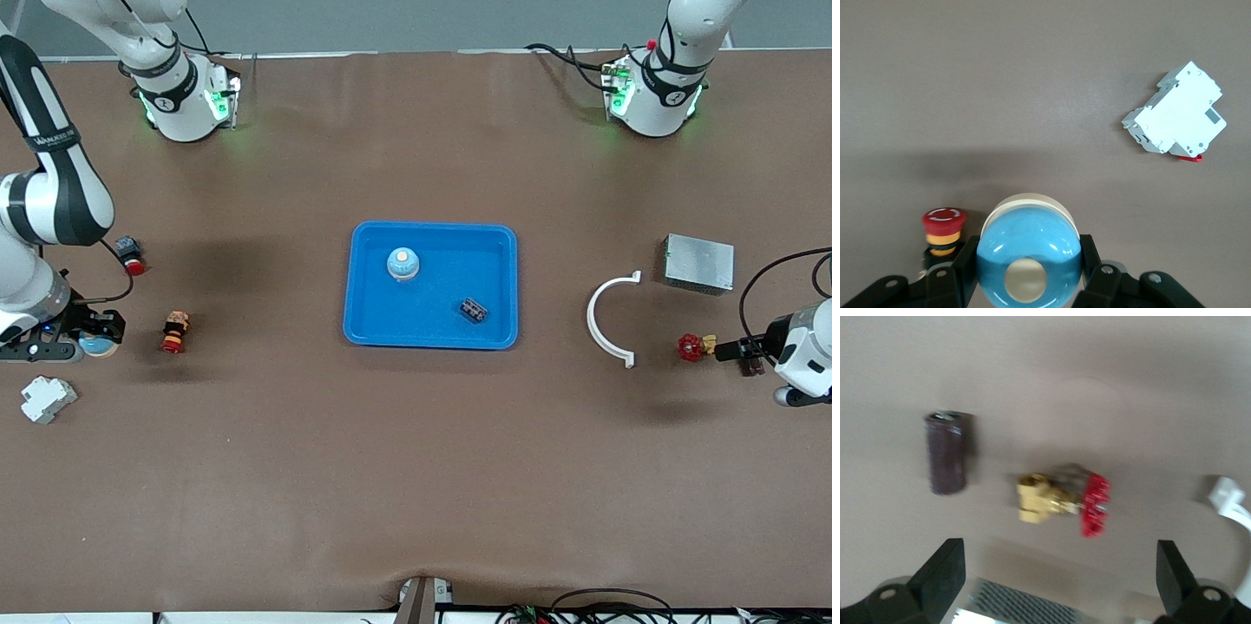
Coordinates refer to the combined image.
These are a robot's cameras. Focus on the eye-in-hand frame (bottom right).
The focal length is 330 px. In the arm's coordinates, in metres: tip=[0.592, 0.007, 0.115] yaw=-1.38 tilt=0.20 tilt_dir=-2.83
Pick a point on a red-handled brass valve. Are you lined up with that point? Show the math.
Red-handled brass valve: pixel (1066, 500)
Where the gripper would land: (1065, 466)
Error right in the image ≈ 0.000 m
Error up in the image ≈ -0.020 m
Image right, in the arm's axes = (cos(yaw), sin(yaw)) = (cos(-1.38), sin(-1.38)) = (0.190, -0.982)
Image up, in the arm's axes = (-sin(yaw), cos(yaw)) = (0.982, 0.190)
Move = error right * image right + error up * image up = 0.000 * (0.190, -0.982) + (-0.020) * (0.982, 0.190) = (-0.020, -0.004) m
New position = tip + move = (0.592, 0.007) + (-0.020, -0.004) = (0.572, 0.003) m
Length of the move = sqrt((-0.020)^2 + (-0.004)^2) = 0.02040 m
Lined up (within 0.02 m)? 0.02040 >= 0.02, so no
